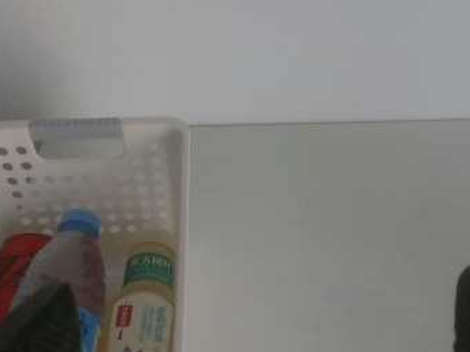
[request] Are my finger tips less than 30cm off from the bottle at x=67, y=262? Yes or no?
[reply] No
